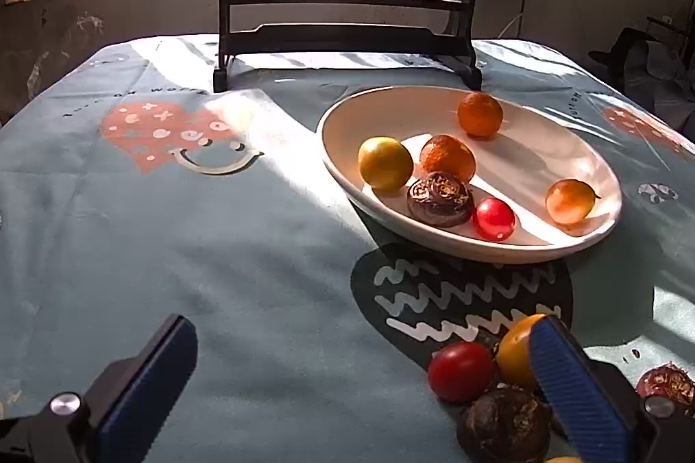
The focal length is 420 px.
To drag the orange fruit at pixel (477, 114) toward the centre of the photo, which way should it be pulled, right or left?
left

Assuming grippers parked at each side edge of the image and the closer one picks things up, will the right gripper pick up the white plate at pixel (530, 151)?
yes

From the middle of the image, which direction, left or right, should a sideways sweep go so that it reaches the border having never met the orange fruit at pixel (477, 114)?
left

